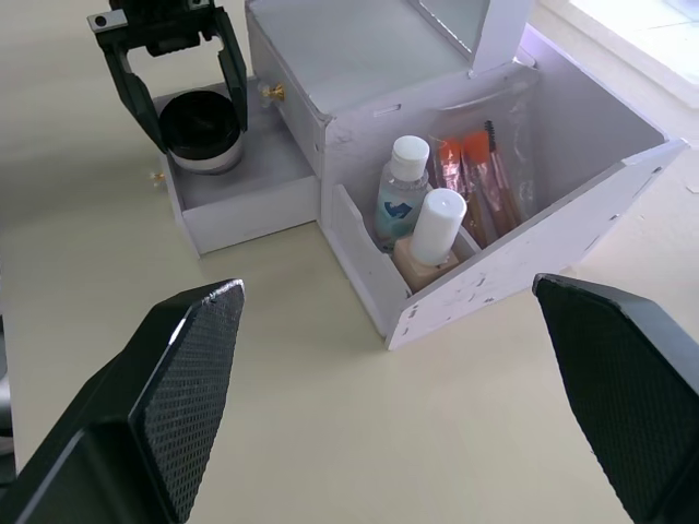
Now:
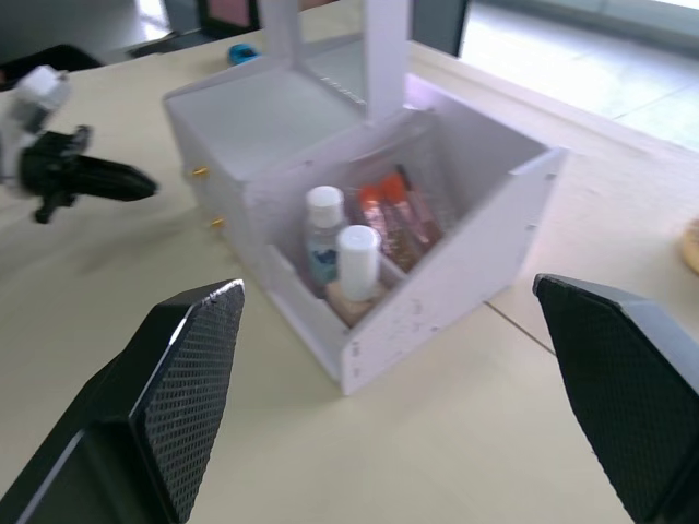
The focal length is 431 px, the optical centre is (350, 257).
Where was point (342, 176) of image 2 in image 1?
[428, 124]
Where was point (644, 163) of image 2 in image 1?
out of view
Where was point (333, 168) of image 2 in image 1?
[421, 115]
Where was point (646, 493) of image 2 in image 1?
on the gripper
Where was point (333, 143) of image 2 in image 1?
[428, 88]
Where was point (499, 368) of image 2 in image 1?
[546, 353]
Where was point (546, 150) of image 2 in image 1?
[665, 141]
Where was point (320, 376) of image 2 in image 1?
[368, 326]
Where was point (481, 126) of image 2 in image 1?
[593, 96]
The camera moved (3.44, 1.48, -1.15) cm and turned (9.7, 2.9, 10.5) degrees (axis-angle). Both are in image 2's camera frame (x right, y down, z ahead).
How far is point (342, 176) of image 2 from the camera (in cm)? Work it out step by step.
Match in image 1: (428, 124)
Lens distortion: small
Without the rotation = (428, 124) rotated by (-9.7, -2.9, -10.5) degrees = (385, 192)
Shift in x = 385 − 342 = 43 px
Pixels from centre = 385 − 350 = 35 px
Depth = (focal length × move right − pixels from centre × move ahead) ÷ shift = (431 × 3.44 − 35 × (-1.15)) ÷ 43 = (1482.64 − (-40.25)) ÷ 43 = 1522.89 ÷ 43 = 35.4 cm
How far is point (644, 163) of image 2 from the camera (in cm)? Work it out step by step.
Match in image 1: out of view, so can't triangulate
Estimated depth ≈ 53.4 cm
